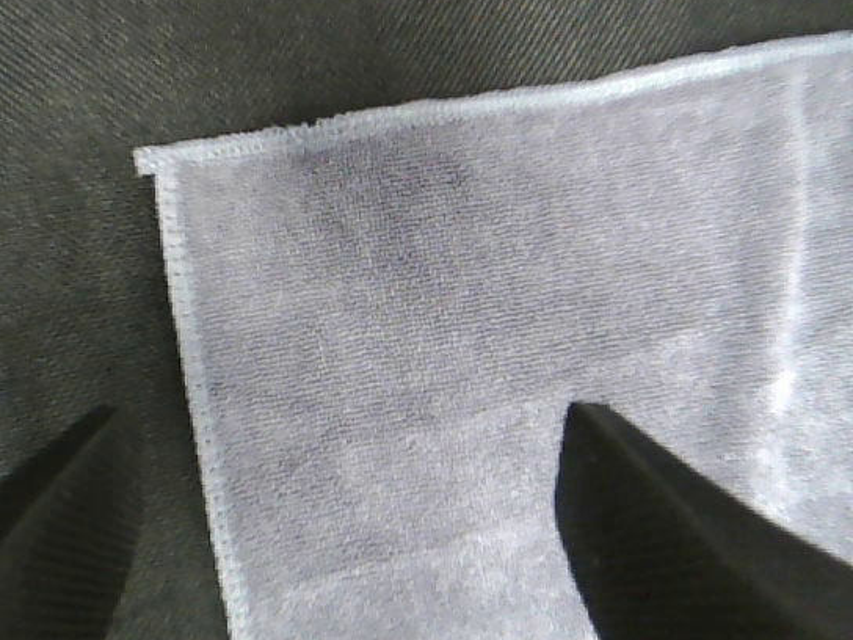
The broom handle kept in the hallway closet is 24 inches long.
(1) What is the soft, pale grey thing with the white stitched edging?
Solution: A cloth or small towel
(2) If the gripper moves 3.3 cm in the direction it points, is it still short of the towel seen at x=477, y=386, or not?
Solution: Yes.
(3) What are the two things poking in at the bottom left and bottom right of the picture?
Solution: The gripper's fingers
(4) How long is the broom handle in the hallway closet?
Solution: The broom handle is 24 inches long.
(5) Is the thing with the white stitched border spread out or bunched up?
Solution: It is spread out mostly flat, with some creases.
